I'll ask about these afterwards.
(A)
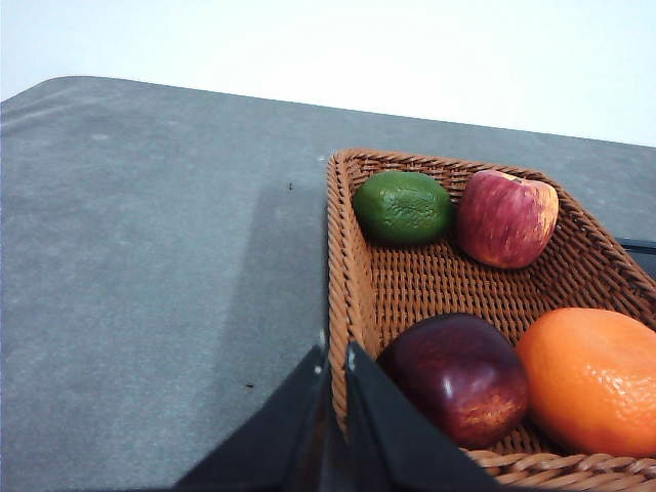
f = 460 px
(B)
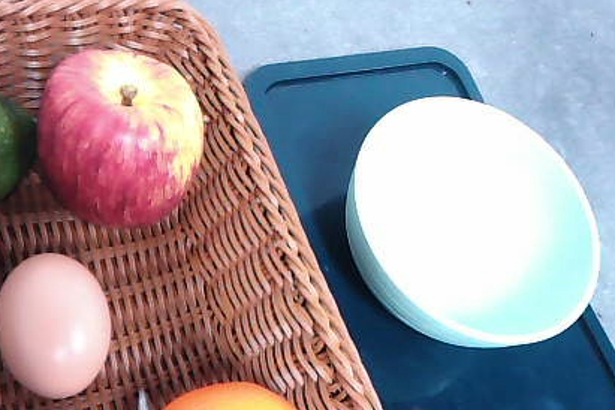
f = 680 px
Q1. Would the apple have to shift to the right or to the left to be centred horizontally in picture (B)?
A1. Right

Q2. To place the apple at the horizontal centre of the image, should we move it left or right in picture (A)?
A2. Left

